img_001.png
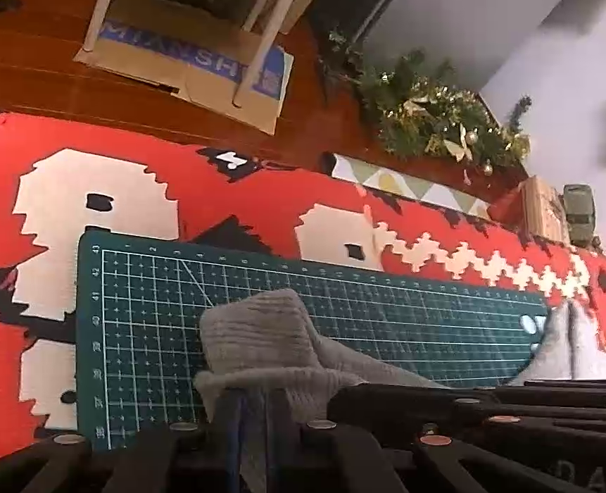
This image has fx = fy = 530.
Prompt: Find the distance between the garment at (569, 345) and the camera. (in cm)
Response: 30.2 centimetres

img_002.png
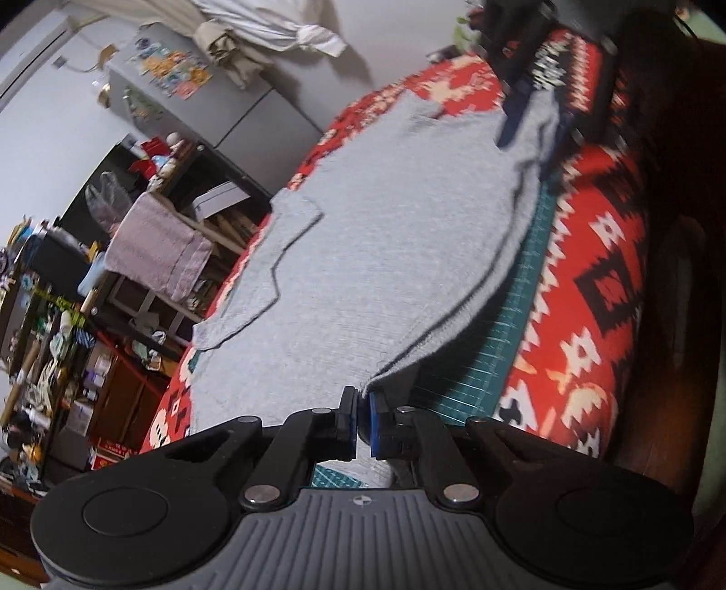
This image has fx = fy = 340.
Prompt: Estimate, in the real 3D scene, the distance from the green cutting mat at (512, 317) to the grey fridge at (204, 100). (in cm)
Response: 175.7 centimetres

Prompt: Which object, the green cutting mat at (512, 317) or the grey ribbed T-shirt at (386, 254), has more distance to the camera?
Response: the grey ribbed T-shirt

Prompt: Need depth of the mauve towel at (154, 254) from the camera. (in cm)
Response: 103.5 centimetres

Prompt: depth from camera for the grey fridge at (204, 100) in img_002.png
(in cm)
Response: 128.2 centimetres

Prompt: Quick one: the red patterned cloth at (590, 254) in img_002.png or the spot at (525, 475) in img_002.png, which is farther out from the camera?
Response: the red patterned cloth at (590, 254) in img_002.png

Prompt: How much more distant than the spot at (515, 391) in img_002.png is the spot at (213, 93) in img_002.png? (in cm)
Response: 113.5 centimetres

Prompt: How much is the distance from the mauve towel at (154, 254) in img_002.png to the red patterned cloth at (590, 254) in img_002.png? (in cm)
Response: 125.3 centimetres

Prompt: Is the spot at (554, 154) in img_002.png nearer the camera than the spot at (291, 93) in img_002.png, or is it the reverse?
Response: the spot at (554, 154) in img_002.png

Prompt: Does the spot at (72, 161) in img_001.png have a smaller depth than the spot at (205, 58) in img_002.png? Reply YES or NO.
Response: YES

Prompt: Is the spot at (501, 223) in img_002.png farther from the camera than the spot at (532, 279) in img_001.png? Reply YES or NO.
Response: NO

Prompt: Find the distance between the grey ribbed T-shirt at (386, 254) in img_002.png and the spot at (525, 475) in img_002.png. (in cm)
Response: 23.4 centimetres

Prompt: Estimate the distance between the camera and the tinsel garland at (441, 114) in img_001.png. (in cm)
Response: 143.9 centimetres

